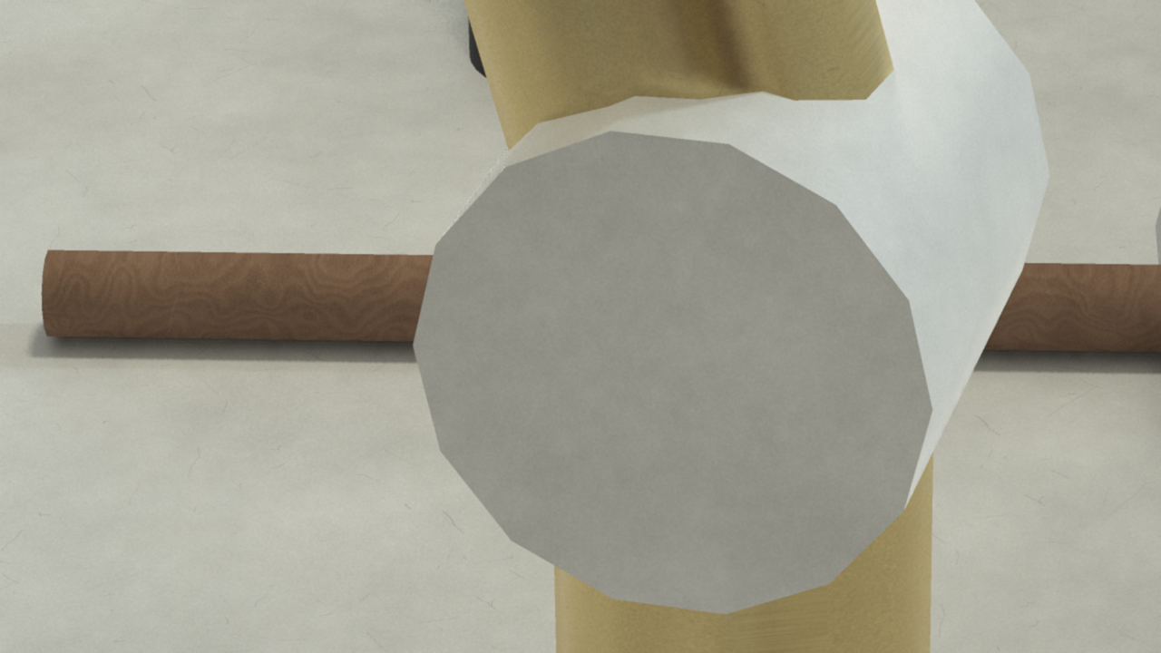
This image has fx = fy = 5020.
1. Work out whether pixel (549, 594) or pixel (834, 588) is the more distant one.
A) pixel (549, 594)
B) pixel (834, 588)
A) pixel (549, 594)
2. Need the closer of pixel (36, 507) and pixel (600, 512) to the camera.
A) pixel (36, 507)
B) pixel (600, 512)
B) pixel (600, 512)
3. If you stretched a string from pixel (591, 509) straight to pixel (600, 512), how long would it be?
2 mm
